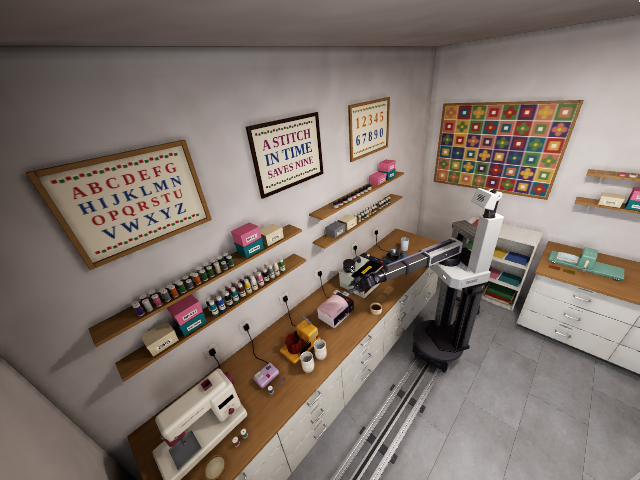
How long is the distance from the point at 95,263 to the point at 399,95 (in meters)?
2.559

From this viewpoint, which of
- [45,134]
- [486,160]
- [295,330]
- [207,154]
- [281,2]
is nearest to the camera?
[281,2]

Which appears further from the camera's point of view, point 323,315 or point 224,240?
point 323,315

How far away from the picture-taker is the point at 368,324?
6.594ft

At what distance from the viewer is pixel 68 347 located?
1177 mm

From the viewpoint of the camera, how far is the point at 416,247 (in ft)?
9.260

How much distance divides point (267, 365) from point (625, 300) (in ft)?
8.743

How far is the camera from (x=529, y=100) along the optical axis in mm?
2360

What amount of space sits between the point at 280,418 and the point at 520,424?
6.130ft

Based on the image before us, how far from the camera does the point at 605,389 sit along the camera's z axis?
2.193 metres

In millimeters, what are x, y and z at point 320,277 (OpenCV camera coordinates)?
(4, 328, 2348)

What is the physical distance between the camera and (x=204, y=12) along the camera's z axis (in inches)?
27.90

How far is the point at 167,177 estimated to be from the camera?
125.5 centimetres

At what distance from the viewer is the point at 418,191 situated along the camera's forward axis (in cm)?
337.6

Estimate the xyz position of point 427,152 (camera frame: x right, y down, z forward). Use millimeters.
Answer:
(1268, -1032, 3166)

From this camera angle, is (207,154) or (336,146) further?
(336,146)

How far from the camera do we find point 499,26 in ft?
5.431

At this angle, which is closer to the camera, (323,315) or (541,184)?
(323,315)

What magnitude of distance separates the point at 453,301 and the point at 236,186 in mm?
2076

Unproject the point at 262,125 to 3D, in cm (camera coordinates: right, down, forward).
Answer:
(-32.5, -64.7, 151.7)

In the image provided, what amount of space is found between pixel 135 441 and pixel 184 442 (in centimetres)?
32.8

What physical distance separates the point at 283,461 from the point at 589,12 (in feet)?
10.376

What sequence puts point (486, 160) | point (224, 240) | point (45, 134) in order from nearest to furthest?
point (45, 134) < point (224, 240) < point (486, 160)
